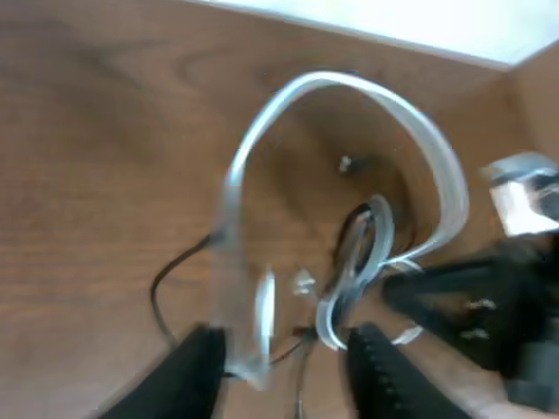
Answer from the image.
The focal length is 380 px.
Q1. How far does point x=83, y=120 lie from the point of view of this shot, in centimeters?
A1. Approx. 37.2 centimeters.

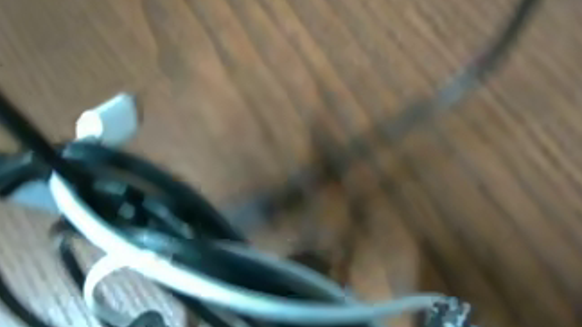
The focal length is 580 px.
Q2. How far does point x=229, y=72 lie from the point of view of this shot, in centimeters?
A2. Approx. 22.7 centimeters.

